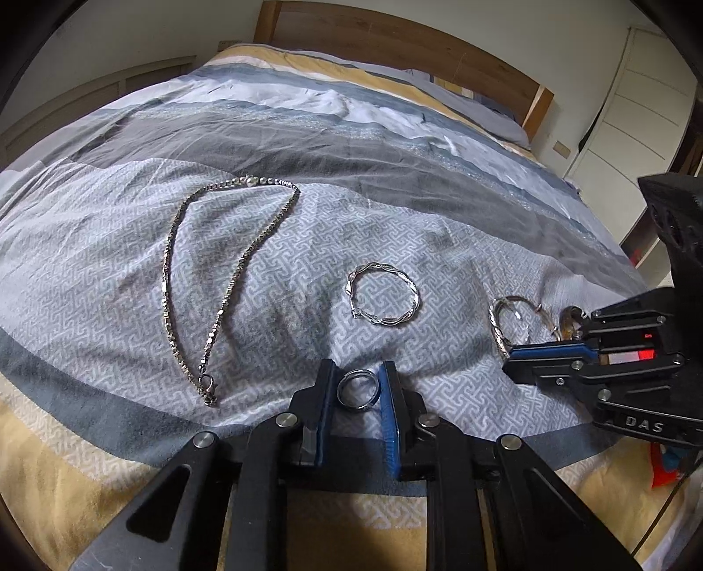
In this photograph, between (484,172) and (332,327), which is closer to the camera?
(332,327)

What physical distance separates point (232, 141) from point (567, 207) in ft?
2.545

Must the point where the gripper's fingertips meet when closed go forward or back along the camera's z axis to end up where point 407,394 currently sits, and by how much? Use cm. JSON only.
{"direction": "back", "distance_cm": 3.4}

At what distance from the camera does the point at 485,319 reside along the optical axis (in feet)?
0.492

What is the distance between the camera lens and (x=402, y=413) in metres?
0.084

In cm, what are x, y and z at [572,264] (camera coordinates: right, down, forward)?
(28.3, -4.6, 27.2)

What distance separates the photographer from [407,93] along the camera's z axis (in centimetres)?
89.1

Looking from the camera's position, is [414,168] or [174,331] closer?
[174,331]

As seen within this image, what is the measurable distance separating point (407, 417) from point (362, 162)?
0.235 meters

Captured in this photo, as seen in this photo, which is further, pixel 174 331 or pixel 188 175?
pixel 188 175

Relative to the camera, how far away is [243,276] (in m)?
0.120

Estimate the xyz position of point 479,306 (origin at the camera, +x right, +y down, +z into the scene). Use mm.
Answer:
(74, 4, 155)

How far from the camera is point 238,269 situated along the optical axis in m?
0.122

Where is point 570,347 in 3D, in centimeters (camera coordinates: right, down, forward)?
(11.4, 2.6, 11.1)

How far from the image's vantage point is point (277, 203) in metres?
0.164

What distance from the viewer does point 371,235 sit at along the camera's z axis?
167mm

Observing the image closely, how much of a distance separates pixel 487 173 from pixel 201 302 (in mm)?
484

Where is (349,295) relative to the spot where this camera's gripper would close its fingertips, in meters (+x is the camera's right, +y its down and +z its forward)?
(-0.004, -0.037, 0.001)

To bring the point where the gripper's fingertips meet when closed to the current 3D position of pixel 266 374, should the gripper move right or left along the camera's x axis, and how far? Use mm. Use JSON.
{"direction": "left", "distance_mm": 34}

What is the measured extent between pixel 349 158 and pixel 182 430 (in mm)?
256

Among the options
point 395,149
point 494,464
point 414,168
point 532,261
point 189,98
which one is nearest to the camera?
point 494,464

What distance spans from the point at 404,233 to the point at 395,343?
3.49 inches

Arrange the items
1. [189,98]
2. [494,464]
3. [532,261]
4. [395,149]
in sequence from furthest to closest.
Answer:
[189,98] → [395,149] → [532,261] → [494,464]

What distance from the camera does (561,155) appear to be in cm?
138.5

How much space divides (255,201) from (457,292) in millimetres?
140

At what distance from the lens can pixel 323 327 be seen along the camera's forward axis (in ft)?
0.383

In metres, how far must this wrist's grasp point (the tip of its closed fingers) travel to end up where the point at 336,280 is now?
0.046
